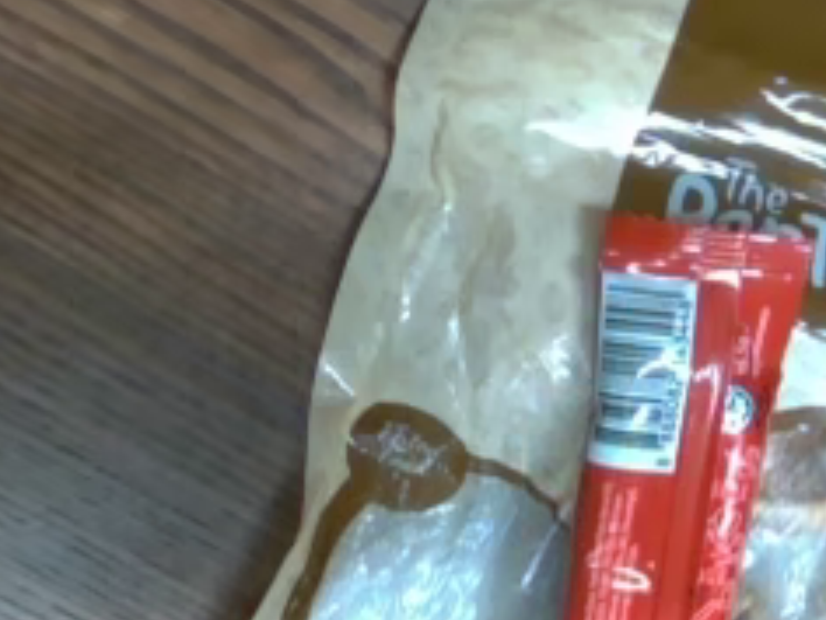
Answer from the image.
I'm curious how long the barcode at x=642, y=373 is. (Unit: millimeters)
It's about 32mm long.

